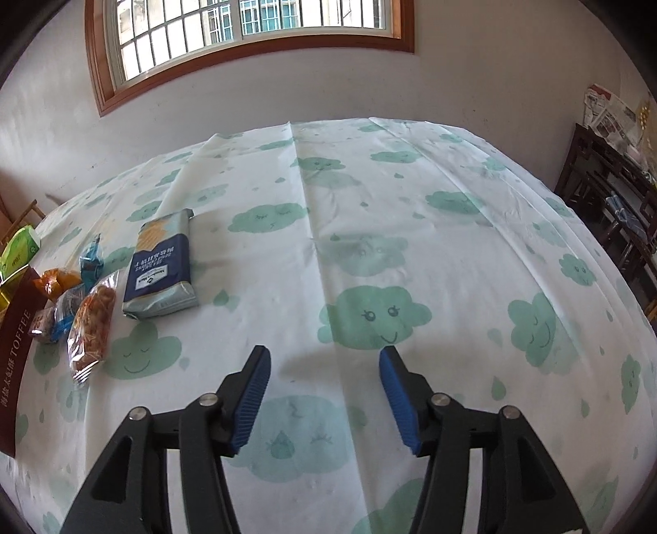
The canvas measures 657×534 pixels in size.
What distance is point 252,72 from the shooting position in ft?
2.487

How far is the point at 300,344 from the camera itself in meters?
0.136

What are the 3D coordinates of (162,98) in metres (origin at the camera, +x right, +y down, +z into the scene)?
(-0.738, -0.850, 0.738)

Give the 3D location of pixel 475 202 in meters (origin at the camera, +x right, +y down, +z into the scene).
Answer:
(0.162, -0.087, 0.225)

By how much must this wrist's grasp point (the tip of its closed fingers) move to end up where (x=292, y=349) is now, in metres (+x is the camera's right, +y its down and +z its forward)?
(-0.018, -0.001, 0.005)

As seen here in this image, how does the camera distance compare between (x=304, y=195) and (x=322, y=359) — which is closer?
(x=322, y=359)

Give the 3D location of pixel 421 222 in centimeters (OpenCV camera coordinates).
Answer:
(8.4, -5.3, 20.1)

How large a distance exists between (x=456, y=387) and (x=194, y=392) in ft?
0.467

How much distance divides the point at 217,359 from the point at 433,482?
0.124m

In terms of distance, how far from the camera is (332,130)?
393mm

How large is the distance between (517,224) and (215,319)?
0.290 metres

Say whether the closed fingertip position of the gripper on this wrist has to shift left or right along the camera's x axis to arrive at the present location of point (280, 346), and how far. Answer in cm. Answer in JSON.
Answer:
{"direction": "left", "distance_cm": 2.5}

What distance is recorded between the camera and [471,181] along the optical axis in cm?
25.6

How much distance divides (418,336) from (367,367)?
0.116 feet

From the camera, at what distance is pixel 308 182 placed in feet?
0.828

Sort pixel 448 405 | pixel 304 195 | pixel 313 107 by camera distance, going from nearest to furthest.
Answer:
pixel 448 405, pixel 304 195, pixel 313 107

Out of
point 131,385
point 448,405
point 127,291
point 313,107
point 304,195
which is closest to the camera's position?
point 448,405

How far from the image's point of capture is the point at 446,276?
0.531ft

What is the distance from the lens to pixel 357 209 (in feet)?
0.706

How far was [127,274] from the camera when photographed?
7.06 inches

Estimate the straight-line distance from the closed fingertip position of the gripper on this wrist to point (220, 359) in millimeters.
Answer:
60

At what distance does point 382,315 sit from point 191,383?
11.8 cm

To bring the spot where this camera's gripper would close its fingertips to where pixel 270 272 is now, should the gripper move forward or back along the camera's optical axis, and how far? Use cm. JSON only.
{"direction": "forward", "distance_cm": 4.2}

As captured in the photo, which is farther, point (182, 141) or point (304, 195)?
point (182, 141)

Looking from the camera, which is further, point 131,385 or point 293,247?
point 293,247

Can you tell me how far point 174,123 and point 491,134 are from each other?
5.497 ft

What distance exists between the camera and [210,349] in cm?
13.5
